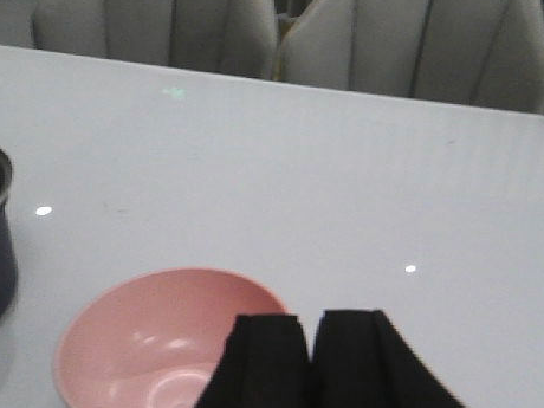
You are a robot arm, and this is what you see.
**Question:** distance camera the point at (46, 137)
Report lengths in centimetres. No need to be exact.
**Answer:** 70 centimetres

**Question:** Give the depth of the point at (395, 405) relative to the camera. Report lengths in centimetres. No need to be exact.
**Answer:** 8 centimetres

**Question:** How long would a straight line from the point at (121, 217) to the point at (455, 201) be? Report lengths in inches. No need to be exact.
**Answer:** 13 inches

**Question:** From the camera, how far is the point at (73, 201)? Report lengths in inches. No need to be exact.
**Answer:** 23 inches

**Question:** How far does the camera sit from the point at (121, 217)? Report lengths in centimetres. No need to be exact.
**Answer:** 55 centimetres

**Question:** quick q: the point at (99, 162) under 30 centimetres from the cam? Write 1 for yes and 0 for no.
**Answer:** 0

